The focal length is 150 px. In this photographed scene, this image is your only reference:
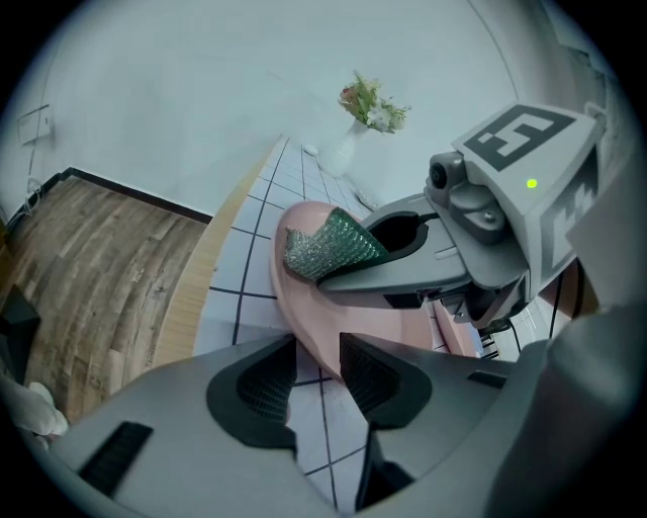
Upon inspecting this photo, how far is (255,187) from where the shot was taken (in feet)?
0.659

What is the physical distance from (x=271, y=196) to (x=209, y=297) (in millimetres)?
168

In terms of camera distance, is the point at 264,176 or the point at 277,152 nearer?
the point at 264,176

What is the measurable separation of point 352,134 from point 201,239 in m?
0.509

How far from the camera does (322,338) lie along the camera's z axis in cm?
12.9

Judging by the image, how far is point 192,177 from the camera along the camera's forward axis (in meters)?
0.666

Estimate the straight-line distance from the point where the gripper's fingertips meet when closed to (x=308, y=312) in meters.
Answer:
0.031

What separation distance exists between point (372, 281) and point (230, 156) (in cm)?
90.4

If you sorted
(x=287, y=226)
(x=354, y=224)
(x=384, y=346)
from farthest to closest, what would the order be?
(x=287, y=226) > (x=354, y=224) > (x=384, y=346)

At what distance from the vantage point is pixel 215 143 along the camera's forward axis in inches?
22.08

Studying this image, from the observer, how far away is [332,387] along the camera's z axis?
10.0 cm

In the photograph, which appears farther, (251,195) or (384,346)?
(251,195)

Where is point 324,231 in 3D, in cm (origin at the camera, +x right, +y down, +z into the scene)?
(0.3, -1.8, 9.5)

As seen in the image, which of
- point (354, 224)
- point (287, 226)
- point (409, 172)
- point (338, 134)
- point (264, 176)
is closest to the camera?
point (354, 224)

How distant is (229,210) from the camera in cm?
15.0

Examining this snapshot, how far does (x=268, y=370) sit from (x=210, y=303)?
0.063 m

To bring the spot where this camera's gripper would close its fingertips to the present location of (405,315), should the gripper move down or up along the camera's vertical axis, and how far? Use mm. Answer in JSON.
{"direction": "down", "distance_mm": 31}

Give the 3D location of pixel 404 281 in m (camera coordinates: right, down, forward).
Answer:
(0.046, 0.012, 0.074)

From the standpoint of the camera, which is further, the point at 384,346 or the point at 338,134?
the point at 338,134

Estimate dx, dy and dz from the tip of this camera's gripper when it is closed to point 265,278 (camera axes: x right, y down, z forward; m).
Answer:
(-0.055, -0.037, 0.019)

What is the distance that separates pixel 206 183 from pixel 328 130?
2.375 ft

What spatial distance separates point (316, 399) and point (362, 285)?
90 mm

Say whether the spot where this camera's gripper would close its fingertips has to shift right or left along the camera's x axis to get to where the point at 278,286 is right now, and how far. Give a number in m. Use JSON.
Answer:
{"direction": "left", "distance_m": 0.037}

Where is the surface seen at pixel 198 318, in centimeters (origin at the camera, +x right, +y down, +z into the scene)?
(-7.8, 3.8, 8.1)

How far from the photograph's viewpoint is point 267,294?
121mm

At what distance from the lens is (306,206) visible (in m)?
0.183

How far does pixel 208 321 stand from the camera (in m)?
0.084
